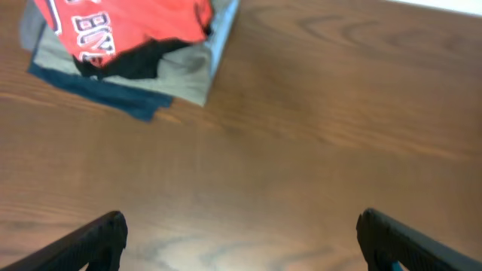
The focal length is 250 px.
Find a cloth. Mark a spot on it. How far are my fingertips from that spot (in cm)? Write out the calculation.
Where the fingertips would meet: at (240, 222), depth: about 9.5 cm
Cloth: at (101, 27), depth: about 33.9 cm
Ahead = object depth - fingertip depth = 33.9 - 9.5 = 24.4 cm
Right of the fingertips: about -19.8 cm
Down from the fingertips: about -18.6 cm
Total distance = sqrt(ahead^2 + right^2 + down^2) = sqrt(24.4^2 + (-19.8)^2 + (-18.6)^2) = 36.5 cm
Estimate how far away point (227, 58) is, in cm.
47.6
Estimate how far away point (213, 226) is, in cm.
40.3
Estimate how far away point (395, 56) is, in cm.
52.0
